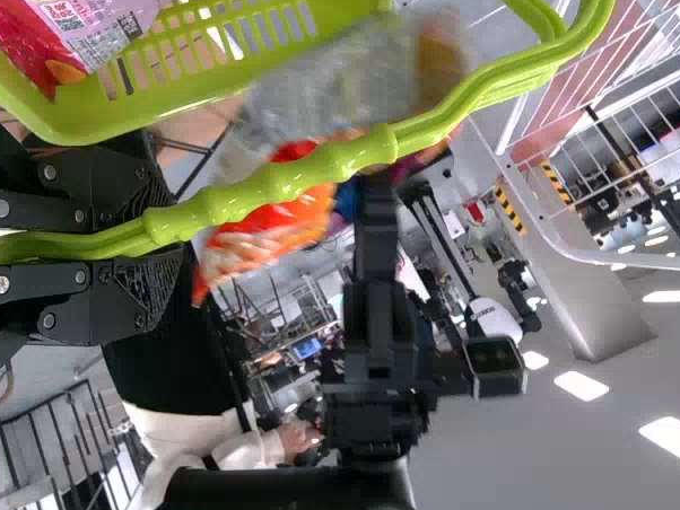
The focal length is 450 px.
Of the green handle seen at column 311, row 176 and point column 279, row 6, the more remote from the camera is point column 279, row 6.
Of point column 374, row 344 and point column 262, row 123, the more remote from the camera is point column 374, row 344.
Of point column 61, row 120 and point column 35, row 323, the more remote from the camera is point column 61, row 120.
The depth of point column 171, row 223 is 0.147 metres.
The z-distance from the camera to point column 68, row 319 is 0.134 metres.
